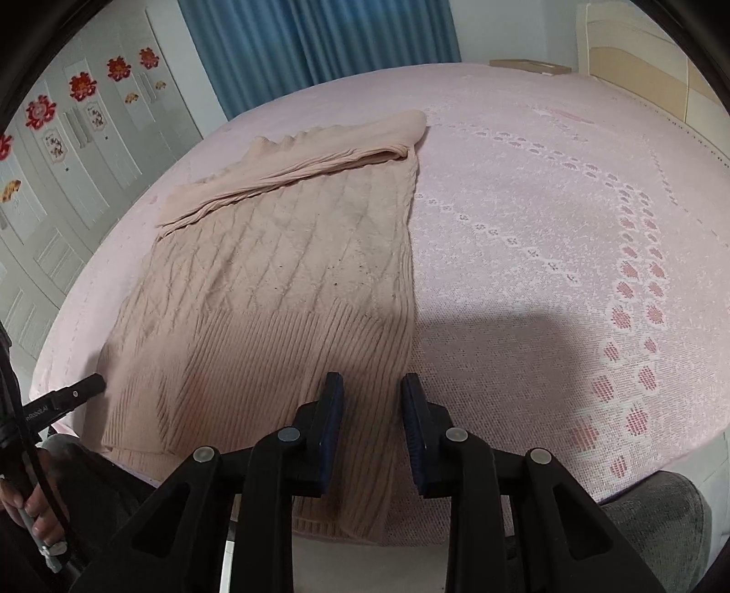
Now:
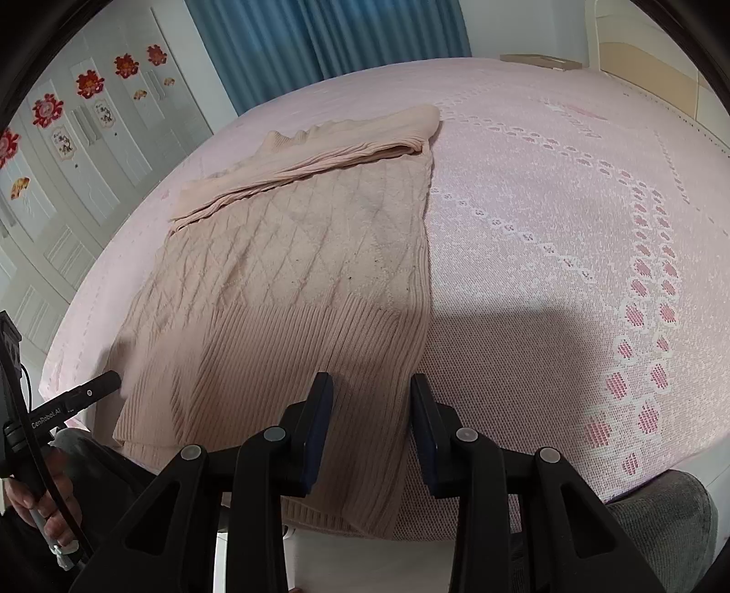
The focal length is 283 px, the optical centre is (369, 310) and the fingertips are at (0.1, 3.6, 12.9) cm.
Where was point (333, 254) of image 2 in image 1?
[316, 260]
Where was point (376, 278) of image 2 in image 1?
[361, 284]
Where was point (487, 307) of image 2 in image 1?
[470, 312]
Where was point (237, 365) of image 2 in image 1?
[220, 370]
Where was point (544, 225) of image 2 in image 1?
[529, 229]
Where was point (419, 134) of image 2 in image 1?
[404, 140]
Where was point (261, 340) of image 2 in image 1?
[244, 346]
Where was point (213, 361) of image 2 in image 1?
[198, 366]
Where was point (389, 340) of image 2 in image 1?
[374, 345]
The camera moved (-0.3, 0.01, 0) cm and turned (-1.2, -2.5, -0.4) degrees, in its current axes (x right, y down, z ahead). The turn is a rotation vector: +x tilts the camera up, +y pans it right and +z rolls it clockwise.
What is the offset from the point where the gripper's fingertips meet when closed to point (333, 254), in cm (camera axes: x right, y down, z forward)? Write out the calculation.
In image 1: (316, 260)
Lens distortion: small
Corrected for the turn = (316, 260) rotated by (1.2, 2.5, 0.4) degrees = (329, 254)
Shift in x = 329 - 333 = -4 px, too small to triangulate
Estimated depth ≈ 18.8 cm
Right of the camera = (x - centre x) × depth / focal length = (333 - 369) × 18.8 / 283 = -2.4 cm
Down from the camera = (y - centre y) × depth / focal length = (254 - 310) × 18.8 / 283 = -3.7 cm
From the fingertips = (right, down, depth) - fingertips = (-2.4, -3.7, 18.8) - (0.1, 3.6, 12.9) = (-2.5, -7.3, 5.9) cm
Between the fingers? no
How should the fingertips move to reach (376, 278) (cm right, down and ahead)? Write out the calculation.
In image 1: (361, 284)
Lens distortion: small
Corrected for the turn = (361, 284) rotated by (1.2, 2.5, 0.4) degrees = (374, 278)
Shift in x = 374 - 376 = -2 px, too small to triangulate
Estimated depth ≈ 16.5 cm
Right of the camera = (x - centre x) × depth / focal length = (376 - 369) × 16.5 / 283 = 0.4 cm
Down from the camera = (y - centre y) × depth / focal length = (278 - 310) × 16.5 / 283 = -1.9 cm
From the fingertips = (right, down, depth) - fingertips = (0.4, -1.9, 16.5) - (0.1, 3.6, 12.9) = (0.3, -5.5, 3.6) cm
Between the fingers? no
